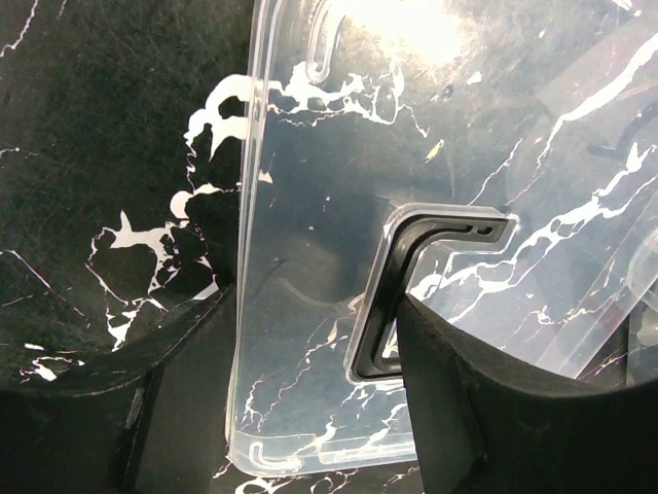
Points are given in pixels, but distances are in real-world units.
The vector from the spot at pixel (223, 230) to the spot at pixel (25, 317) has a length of 78 mm.
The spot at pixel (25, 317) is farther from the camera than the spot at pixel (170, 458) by 56 mm.
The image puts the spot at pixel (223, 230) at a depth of 136 mm.
